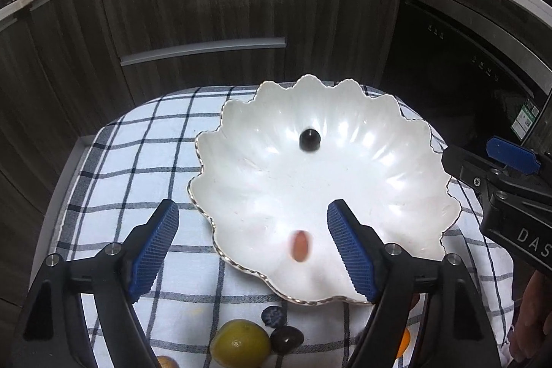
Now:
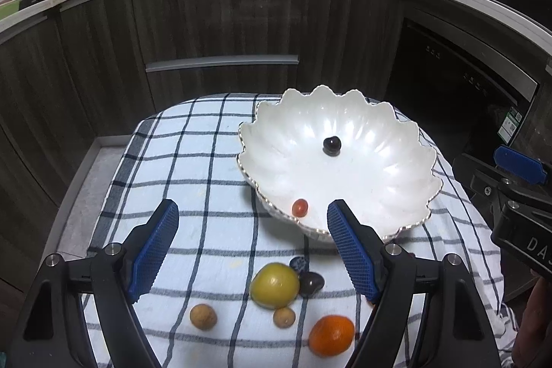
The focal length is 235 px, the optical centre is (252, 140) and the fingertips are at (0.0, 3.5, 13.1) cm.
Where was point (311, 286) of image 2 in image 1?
[286, 344]
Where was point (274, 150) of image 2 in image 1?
[247, 162]
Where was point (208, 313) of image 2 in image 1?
[169, 365]
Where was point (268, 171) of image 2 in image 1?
[238, 193]
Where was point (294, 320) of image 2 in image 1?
out of view
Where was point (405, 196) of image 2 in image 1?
[414, 219]
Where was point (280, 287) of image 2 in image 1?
[245, 350]
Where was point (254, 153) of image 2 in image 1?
[218, 169]
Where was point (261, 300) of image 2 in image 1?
[225, 361]
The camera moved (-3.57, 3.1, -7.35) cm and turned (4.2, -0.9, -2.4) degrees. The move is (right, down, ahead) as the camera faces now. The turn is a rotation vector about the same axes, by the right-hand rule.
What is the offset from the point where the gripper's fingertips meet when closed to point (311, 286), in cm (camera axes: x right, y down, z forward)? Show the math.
Match in image 1: (286, 344)
Lens distortion: too large to triangulate
Estimated depth ~ 19.3 cm
Right of the camera ~ 5.7 cm
Down from the camera ~ 14.3 cm
Offset = (right, down, depth) - fingertips = (5.7, 14.3, 19.3) - (0.0, 3.5, 13.1) = (5.7, 10.8, 6.2) cm
Would closing now pinch that exact spot? no
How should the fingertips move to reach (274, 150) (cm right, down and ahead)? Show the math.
Match in image 1: (247, 162)
Lens distortion: small
Corrected for the turn = (247, 162) rotated by (-4.2, 0.9, 2.4) degrees = (249, 179)
Disparity in y = 179 - 150 = 29 px
Pixels from centre = 179 - 140 = 39 px
Depth = (focal length * move down - pixels from centre * move ahead) / disparity = (235 * 3.1 - 39 * (-7.35)) / 29 = (728.5 - (-286.65)) / 29 = 1015.15 / 29 = 35.0 cm
Right of the camera = (x - centre x) * depth / focal length = (274 - 252) * 35.0 / 235 = 3.3 cm
Down from the camera = (y - centre y) * depth / focal length = (150 - 140) * 35.0 / 235 = 1.5 cm
Offset = (right, down, depth) - fingertips = (3.3, 1.5, 35.0) - (0.0, 3.5, 13.1) = (3.3, -2.0, 21.9) cm
Would closing now pinch that exact spot? no
